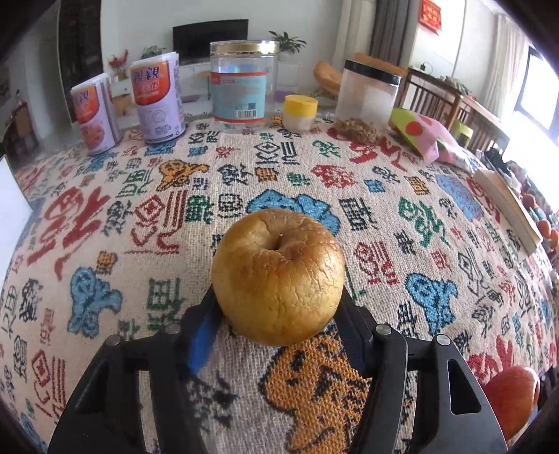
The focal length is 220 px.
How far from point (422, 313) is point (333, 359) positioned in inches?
3.04

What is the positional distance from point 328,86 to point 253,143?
1648 mm

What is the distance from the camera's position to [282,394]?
8.9 cm

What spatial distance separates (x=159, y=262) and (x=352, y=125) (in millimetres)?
292

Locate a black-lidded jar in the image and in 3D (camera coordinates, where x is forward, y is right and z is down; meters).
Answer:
(368, 94), at (0.232, 0.126, -0.188)

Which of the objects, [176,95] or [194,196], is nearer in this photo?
[194,196]

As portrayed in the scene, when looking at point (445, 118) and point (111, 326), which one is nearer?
point (111, 326)

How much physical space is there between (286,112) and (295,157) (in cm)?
8.3

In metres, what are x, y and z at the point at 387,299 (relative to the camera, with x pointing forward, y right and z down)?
(0.129, 0.076, 0.047)

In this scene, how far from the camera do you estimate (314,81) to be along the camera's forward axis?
7.111ft

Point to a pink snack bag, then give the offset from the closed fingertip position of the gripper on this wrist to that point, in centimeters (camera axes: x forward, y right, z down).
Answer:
(426, 136), offset (11.8, 22.9, -17.9)

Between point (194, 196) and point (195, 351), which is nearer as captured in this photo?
point (195, 351)

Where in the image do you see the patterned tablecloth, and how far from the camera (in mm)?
(139, 217), 159 mm

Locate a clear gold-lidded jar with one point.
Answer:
[244,87]

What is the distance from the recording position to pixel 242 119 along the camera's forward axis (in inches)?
9.78

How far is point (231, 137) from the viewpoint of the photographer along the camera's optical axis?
255mm

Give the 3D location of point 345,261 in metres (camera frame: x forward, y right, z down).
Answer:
(0.147, 0.049, 0.022)

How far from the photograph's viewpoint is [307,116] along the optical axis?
0.851ft

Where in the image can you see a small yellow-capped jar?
[300, 114]

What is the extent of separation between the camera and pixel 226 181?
0.195 metres

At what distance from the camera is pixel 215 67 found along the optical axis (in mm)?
204

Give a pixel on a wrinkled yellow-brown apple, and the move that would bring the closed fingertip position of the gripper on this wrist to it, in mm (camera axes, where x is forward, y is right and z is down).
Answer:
(277,275), offset (-51, 1, -18)

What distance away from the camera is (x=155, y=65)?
0.161 m
